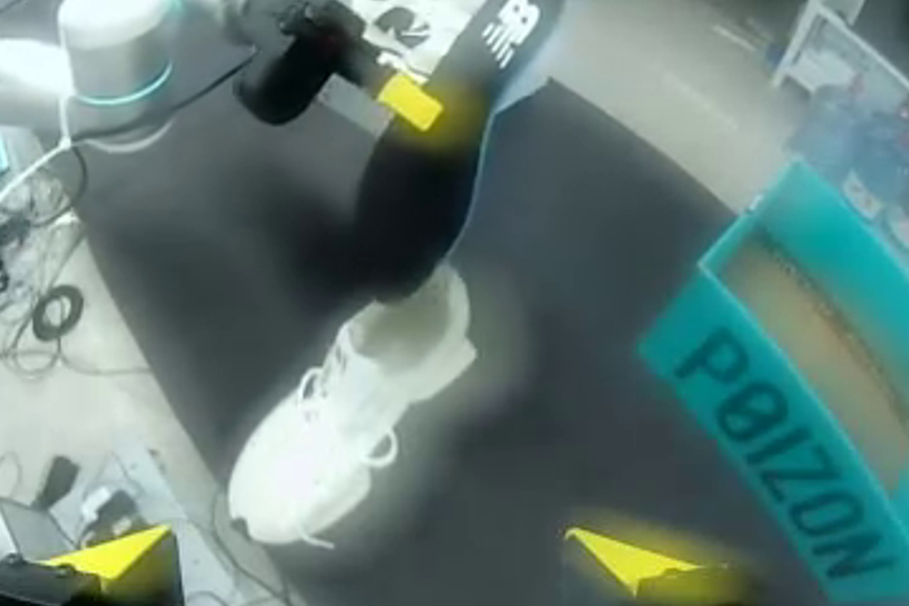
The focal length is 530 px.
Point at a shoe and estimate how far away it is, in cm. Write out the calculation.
Location: (306, 465)
Opposite edges: (253, 538), (455, 277)
Size in pixels = √((455 − 253)² + (538 − 277)²) = 330 px
Physical size ≈ 27.6 cm
Distance = focal length × physical size / size in pixels = 530 × 27.6 / 330 = 44.3 cm
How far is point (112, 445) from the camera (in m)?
1.276
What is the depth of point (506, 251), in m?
0.582
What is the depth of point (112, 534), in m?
1.031
